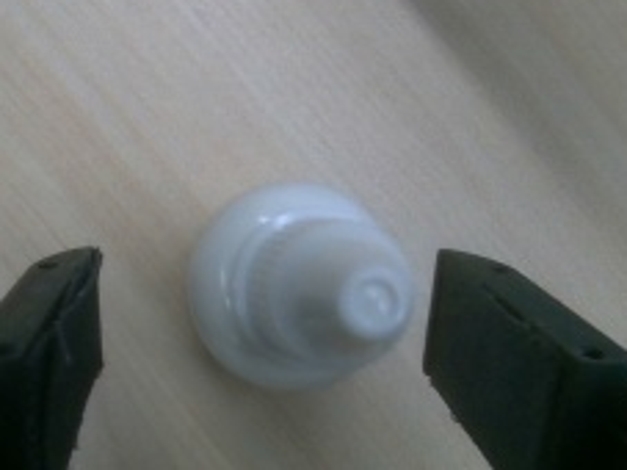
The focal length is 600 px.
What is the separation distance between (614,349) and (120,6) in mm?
114

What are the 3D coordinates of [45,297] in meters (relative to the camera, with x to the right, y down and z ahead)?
(-0.036, 0.008, 0.075)

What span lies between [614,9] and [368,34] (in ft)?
0.20

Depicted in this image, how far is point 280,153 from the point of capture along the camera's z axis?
0.14 m

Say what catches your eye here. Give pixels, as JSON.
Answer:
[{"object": "small white bottle", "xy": [302, 288]}]

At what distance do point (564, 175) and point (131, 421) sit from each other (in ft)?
0.38

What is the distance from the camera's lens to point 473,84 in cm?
14.8

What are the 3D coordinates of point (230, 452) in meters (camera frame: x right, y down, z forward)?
(-0.019, 0.049, 0.133)

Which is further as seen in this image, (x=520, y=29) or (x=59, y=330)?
(x=520, y=29)

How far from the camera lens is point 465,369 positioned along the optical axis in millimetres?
94

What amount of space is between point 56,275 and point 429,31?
104 mm

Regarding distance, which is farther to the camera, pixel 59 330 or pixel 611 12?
pixel 611 12

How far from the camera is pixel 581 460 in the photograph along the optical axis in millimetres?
75

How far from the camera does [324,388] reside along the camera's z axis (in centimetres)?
13.8

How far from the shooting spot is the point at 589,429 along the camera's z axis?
75 millimetres

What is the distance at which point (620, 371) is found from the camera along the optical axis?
0.240ft

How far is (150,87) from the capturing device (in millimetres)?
131

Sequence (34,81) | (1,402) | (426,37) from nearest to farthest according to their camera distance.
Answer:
(1,402) → (34,81) → (426,37)
